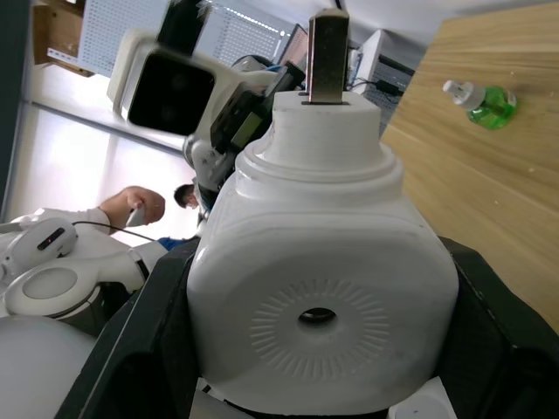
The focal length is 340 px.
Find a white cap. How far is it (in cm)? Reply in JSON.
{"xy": [468, 95], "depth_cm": 38.9}
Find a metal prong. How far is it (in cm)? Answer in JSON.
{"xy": [330, 24], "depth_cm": 6.6}
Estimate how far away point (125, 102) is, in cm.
17.7
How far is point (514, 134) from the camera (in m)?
0.397
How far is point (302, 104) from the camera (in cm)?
7.4
